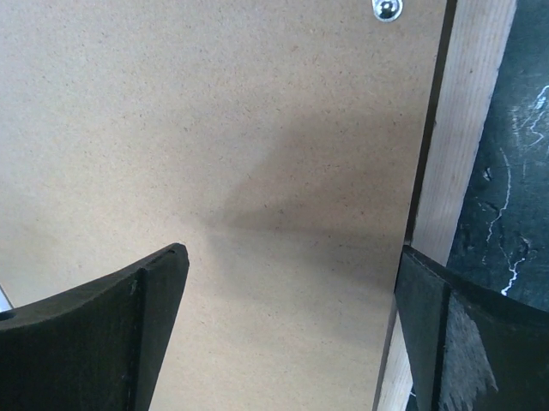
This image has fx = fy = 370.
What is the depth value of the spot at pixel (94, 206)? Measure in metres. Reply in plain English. In camera coordinates, the spot at pixel (94, 206) has a depth of 0.230 m.
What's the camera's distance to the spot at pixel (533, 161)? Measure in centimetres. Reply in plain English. The camera is separated from the spot at pixel (533, 161) by 12.7 cm.
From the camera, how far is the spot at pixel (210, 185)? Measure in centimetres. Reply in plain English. Along the camera's viewing axis, the spot at pixel (210, 185) is 18.7 cm out.
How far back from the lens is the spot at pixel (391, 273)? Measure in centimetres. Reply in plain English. Measured from the camera, the spot at pixel (391, 273) is 17.2 cm away.
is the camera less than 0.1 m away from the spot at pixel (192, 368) no
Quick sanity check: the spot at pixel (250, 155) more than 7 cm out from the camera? yes
